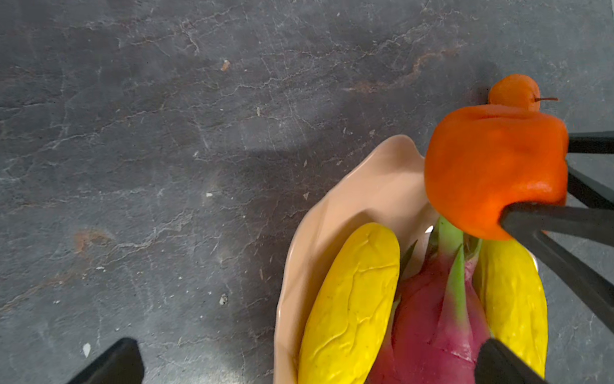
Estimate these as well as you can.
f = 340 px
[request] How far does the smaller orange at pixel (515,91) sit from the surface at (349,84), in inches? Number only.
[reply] 8.1
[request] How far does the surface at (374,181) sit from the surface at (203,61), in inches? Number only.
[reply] 6.0
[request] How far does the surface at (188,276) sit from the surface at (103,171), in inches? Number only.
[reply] 3.3
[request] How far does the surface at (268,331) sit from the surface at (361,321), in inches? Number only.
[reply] 3.0
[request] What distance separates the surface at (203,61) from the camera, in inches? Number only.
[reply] 9.4
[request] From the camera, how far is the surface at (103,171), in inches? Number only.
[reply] 8.2
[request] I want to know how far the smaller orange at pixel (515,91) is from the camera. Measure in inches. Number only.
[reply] 14.6
